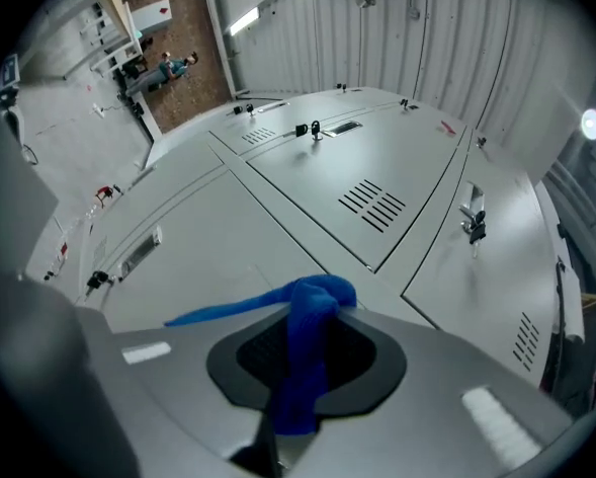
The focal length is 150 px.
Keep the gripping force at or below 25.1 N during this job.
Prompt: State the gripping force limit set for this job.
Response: The gripping force limit is 25.1 N.

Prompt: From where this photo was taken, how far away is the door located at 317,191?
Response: 18.0 cm

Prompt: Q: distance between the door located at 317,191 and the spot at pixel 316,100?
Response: 47.1 cm

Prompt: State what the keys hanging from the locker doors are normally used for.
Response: They are used to lock and unlock the doors.

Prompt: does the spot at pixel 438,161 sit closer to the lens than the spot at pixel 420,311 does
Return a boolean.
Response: false

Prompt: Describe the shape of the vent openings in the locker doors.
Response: Narrow, elongated slots

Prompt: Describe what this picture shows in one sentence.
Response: A wide-angle, tilted view shows a gripper with a blue cloth-like item at its center in front of pale metal lockers with vents and keys, with a person in the background.

